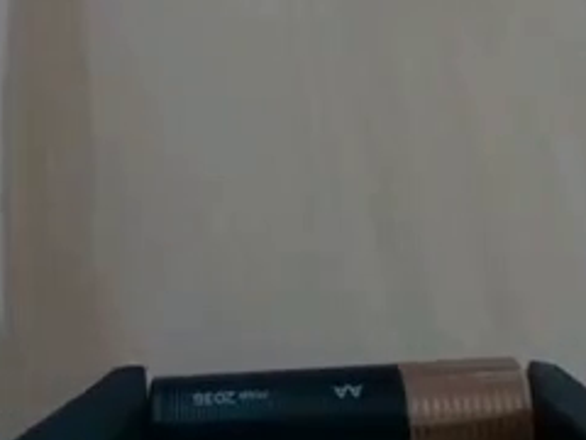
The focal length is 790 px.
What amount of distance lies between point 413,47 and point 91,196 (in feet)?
0.196

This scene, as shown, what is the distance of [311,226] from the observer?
124 millimetres

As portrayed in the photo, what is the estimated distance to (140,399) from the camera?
95 mm

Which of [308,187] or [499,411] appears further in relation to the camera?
[308,187]

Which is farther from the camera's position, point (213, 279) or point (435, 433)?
point (213, 279)

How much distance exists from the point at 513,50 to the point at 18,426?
3.94 inches

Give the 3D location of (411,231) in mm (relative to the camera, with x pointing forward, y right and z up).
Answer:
(124, 18, -2)

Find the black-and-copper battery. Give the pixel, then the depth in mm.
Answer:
(340, 429), 94 mm

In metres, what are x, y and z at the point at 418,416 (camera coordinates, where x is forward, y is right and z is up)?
(0.094, 0.015, -0.023)

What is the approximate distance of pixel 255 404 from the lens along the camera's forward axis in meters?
0.094

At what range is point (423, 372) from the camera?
0.098 m

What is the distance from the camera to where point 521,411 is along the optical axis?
0.097m

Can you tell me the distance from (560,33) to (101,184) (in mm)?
82

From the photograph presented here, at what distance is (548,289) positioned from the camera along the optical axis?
0.120 m

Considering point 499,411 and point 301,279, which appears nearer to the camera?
point 499,411

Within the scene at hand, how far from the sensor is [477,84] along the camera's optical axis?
0.445 feet

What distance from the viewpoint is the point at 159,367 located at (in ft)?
0.371

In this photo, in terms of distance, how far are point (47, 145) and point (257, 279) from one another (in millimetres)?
41
